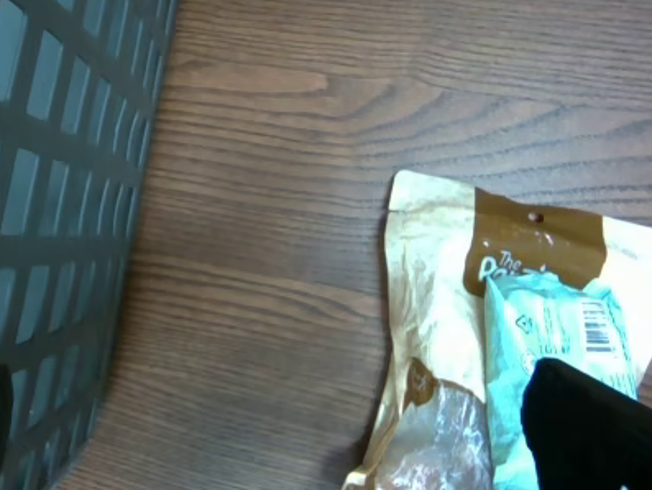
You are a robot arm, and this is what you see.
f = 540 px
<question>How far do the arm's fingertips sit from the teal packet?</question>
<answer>20.6cm</answer>
